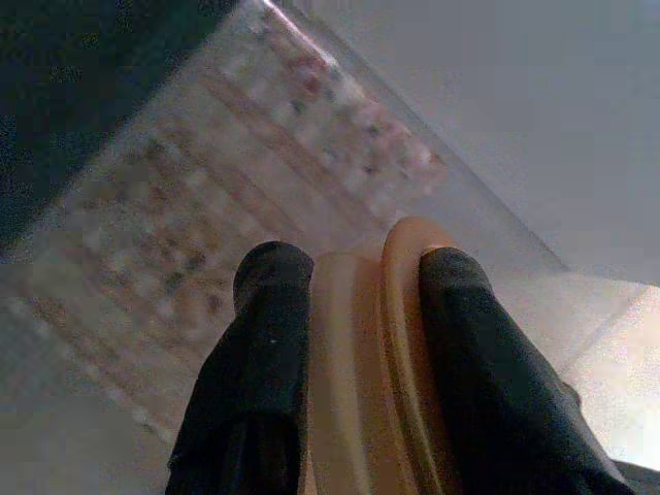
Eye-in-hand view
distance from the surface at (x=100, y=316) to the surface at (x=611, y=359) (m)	0.830
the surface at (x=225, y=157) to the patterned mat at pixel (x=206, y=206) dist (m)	0.081
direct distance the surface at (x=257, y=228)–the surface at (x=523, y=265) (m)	0.429
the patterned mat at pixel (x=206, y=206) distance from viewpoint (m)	0.640
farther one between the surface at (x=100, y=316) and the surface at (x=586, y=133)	surface at (x=100, y=316)
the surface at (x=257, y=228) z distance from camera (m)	0.644
